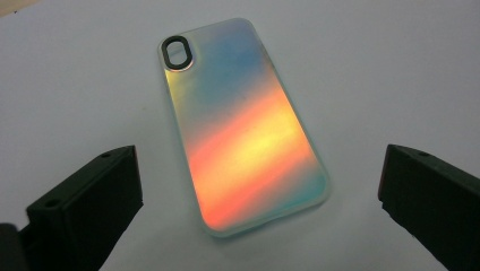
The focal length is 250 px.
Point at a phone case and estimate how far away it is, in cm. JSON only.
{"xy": [258, 173], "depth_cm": 14.8}
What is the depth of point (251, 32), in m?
0.200
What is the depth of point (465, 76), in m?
0.175
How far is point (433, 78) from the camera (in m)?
0.175
